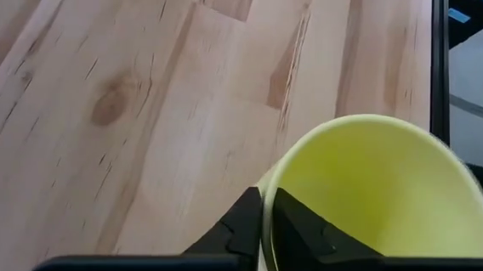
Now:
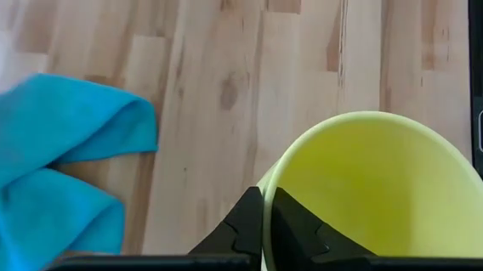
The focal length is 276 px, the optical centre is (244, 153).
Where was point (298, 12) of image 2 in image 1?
[244, 19]
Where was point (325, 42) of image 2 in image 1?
[270, 68]
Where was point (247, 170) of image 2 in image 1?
[107, 232]
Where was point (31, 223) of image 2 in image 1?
out of view
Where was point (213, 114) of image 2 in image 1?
[73, 127]
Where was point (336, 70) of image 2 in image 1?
[279, 107]
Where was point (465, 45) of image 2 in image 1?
[426, 116]
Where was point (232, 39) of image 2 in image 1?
[140, 26]
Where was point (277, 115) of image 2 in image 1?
[181, 151]
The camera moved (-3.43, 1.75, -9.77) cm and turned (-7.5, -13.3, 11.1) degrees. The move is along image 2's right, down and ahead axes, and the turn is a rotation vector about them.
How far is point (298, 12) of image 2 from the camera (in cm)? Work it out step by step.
Same point in image 1: (244, 19)
Lens distortion: small
Without the rotation = (244, 19) rotated by (7.5, 13.3, -11.1) degrees = (279, -35)
Parallax in y = -35 - 12 = -47 px
Pixels from centre = -35 - 153 = -188 px
Depth = (focal length × move down - pixels from centre × move ahead) / parallax = (276 × 1.75 - (-188) × (-9.77)) / (-47) = (483 - 1836.76) / (-47) = -1353.76 / (-47) = 28.8 cm
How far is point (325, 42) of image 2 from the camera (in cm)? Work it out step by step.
Same point in image 1: (270, 68)
Lens distortion: small
Without the rotation = (270, 68) rotated by (7.5, 13.3, -11.1) degrees = (317, 11)
Parallax in y = 11 - 42 = -31 px
Pixels from centre = 11 - 153 = -142 px
Depth = (focal length × move down - pixels from centre × move ahead) / parallax = (276 × 1.75 - (-142) × (-9.77)) / (-31) = (483 - 1387.34) / (-31) = -904.34 / (-31) = 29.2 cm
